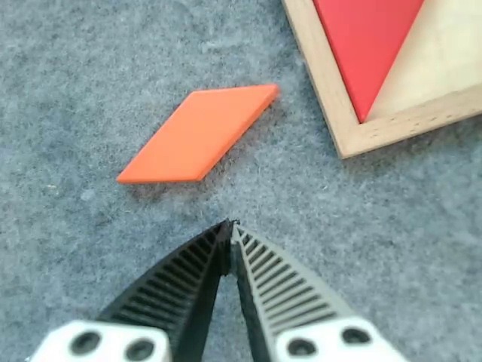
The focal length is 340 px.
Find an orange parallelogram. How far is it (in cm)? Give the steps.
Location: (199, 133)
Edges: (173, 112), (222, 156)
Span in the image = √((222 - 173)² + (156 - 112)²) = 66 px
Actual span ≈ 2.6 cm
Distance from the camera = focal length × actual span / span in the image = 340 × 2.6 / 66 = 13.4 cm
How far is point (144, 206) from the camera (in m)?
0.143
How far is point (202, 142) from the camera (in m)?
0.130
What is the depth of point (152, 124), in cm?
14.5
